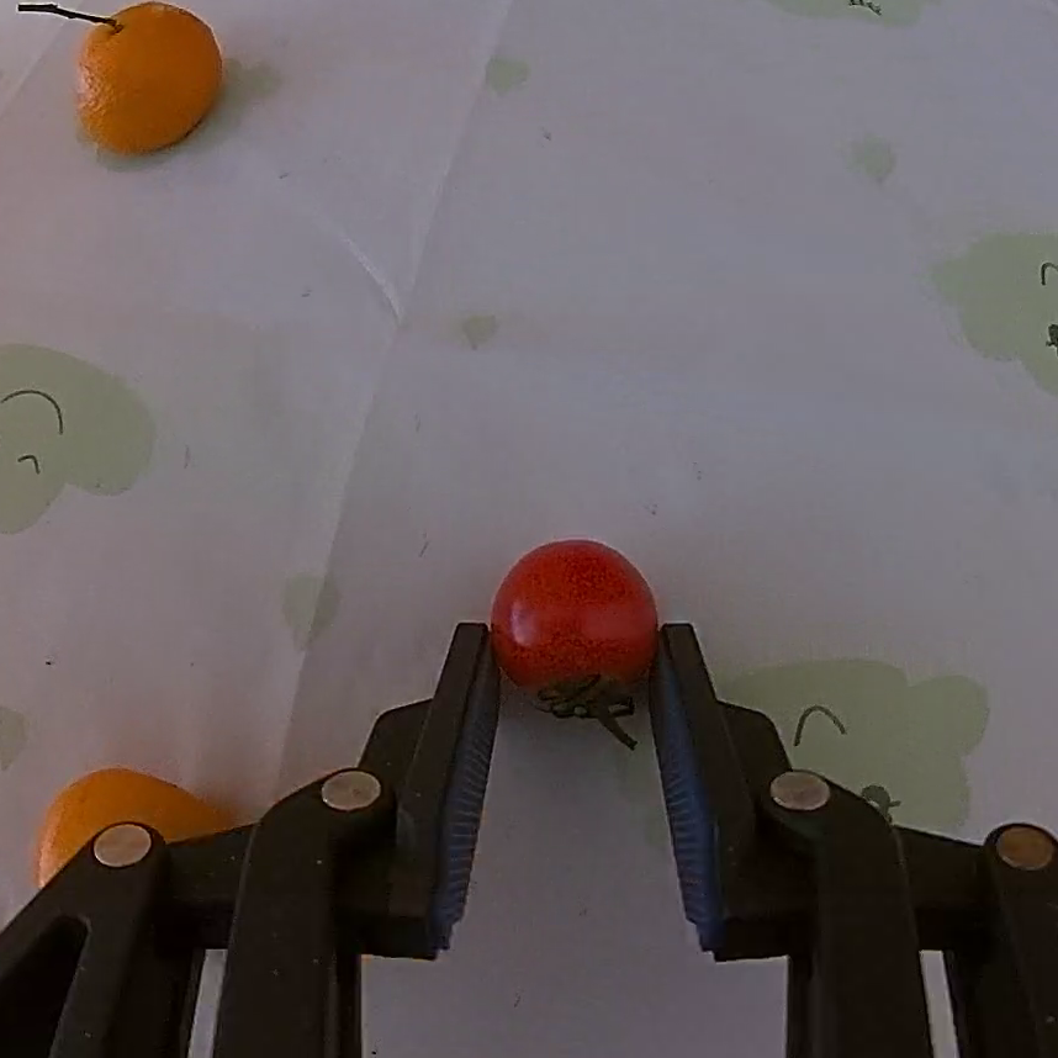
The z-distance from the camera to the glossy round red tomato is 109 millimeters.
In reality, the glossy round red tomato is 25 millimeters wide.
